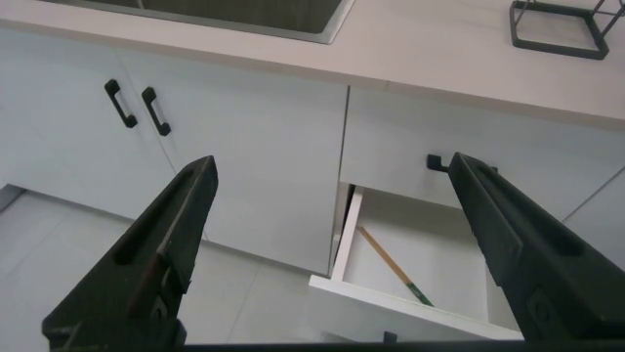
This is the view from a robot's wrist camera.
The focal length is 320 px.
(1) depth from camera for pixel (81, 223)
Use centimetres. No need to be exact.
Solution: Roughly 98 centimetres
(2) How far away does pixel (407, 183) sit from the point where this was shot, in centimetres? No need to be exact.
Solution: Roughly 53 centimetres
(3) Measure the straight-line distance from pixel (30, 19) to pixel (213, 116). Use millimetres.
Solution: Roughly 312 millimetres
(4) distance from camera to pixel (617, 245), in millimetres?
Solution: Roughly 492 millimetres
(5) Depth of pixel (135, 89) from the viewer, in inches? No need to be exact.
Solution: Roughly 21 inches
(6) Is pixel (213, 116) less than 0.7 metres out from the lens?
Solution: Yes
